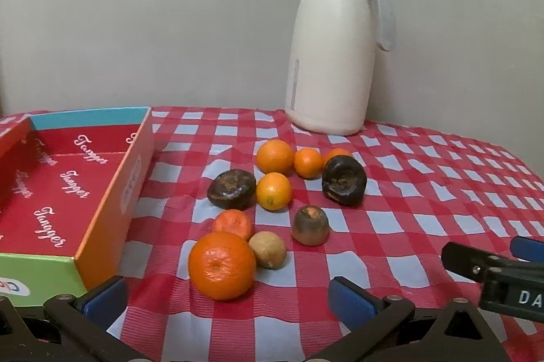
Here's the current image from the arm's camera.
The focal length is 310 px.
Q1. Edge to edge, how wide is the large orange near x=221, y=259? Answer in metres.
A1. 0.040

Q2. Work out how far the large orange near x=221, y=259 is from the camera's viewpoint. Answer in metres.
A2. 0.172

